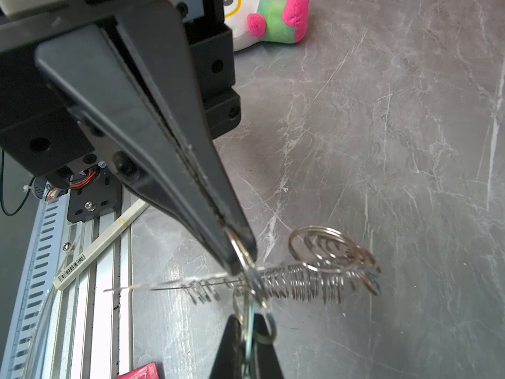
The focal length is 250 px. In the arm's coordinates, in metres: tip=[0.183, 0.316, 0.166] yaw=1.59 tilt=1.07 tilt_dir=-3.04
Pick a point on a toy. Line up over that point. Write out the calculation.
Toy: pixel (263, 17)
Where the gripper would land: (272, 351)
Offset right in the image ≈ 0.009 m (as if seen from straight overhead; perspective puts the point's pixel left of the landing spot)
Offset up in the image ≈ 0.439 m
Image right, in the arm's axes = (cos(yaw), sin(yaw)) = (cos(1.59), sin(1.59)) = (-0.019, 1.000)
Image up, in the arm's axes = (-sin(yaw), cos(yaw)) = (-1.000, -0.019)
Move = offset right × image right + offset up × image up = 0.009 × (-0.019, 1.000) + 0.439 × (-1.000, -0.019) = (-0.439, 0.001) m
Target = tip + move = (0.183, 0.316) + (-0.439, 0.001) = (-0.256, 0.317) m
Distance to move = √((-0.439)² + 0.001²) = 0.439 m
Lined up before moving (within 0.02 m)? 0.439 ≥ 0.02, so no
